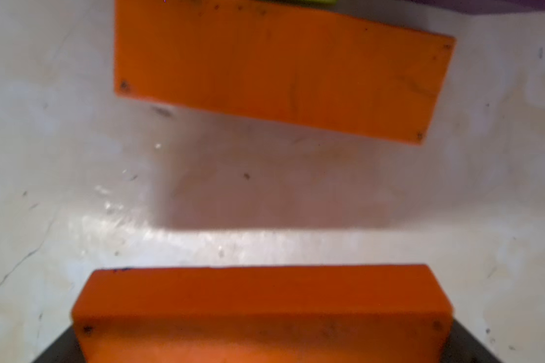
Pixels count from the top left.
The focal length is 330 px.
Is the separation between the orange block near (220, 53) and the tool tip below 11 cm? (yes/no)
yes
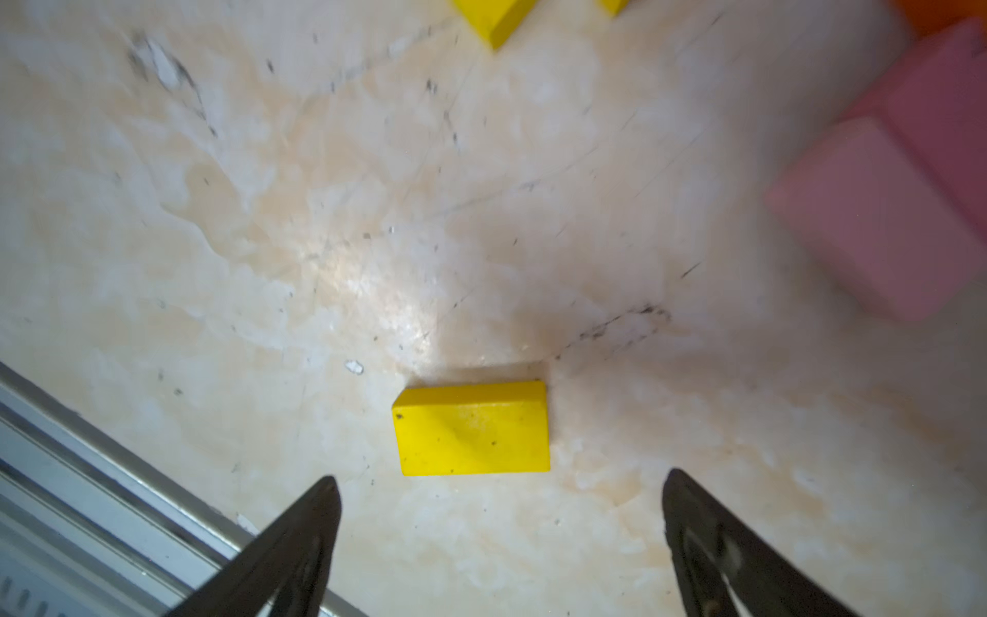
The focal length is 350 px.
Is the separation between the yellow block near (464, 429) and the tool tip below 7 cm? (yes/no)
yes
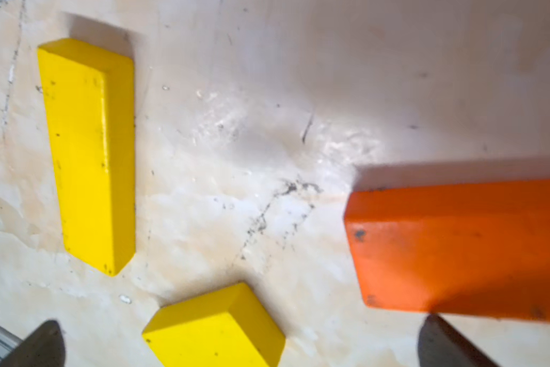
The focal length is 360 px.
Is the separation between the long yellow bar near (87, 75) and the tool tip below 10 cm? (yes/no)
yes
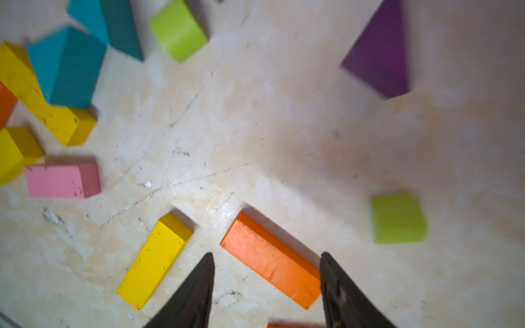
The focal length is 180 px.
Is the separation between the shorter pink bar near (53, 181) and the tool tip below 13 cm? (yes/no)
no
